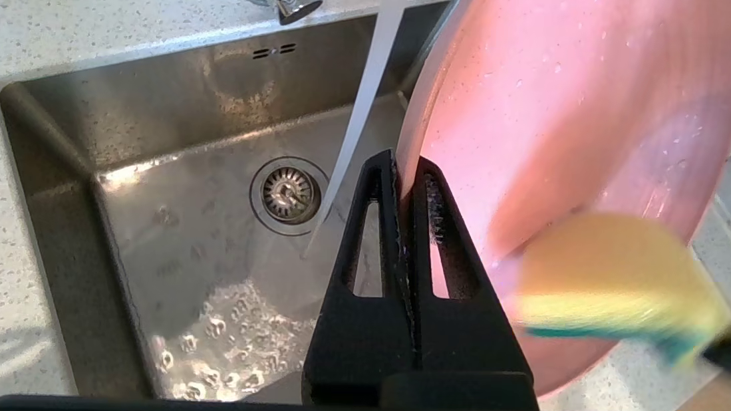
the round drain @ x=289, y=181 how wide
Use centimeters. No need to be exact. around 10 centimetres
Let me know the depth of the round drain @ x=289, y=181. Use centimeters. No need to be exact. around 63 centimetres
